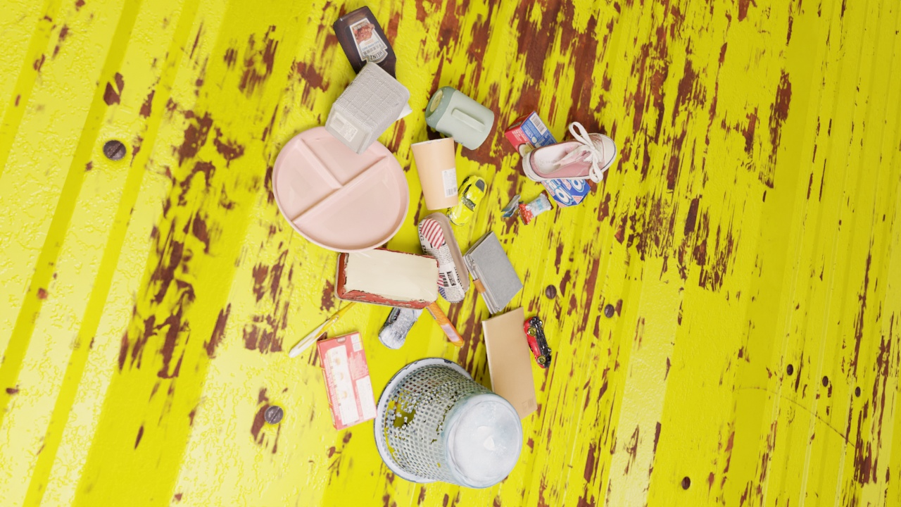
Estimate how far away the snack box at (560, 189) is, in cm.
130.3
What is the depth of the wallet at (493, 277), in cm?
123.6
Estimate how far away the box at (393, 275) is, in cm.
109.4
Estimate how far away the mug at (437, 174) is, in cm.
116.9
